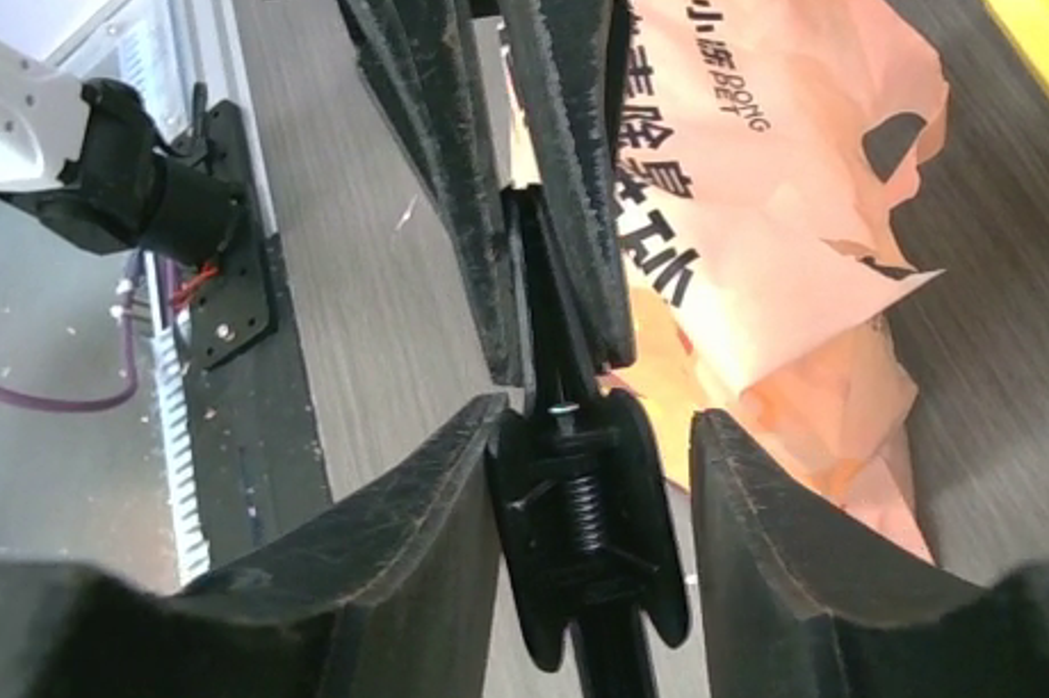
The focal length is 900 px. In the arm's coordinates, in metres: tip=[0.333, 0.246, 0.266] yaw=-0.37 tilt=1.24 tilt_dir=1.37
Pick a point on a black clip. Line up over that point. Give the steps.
Black clip: pixel (578, 489)
Where the gripper would land: (597, 419)
Offset right in the picture: about 0.003 m
Offset up in the picture: about -0.014 m
Picture right, in the arm's axes = (cos(yaw), sin(yaw)) = (cos(-0.37), sin(-0.37)) = (0.932, -0.362)
Picture up, in the arm's axes = (-sin(yaw), cos(yaw)) = (0.362, 0.932)
Move = offset right * picture right + offset up * picture up = 0.003 * (0.932, -0.362) + (-0.014) * (0.362, 0.932) = (-0.002, -0.014) m
Goal = tip + move = (0.333, 0.246) + (-0.002, -0.014) = (0.331, 0.232) m
Distance to move = sqrt((-0.002)^2 + (-0.014)^2) = 0.014 m
Lined up to begin with (within 0.02 m)? 0.014 < 0.02, so yes
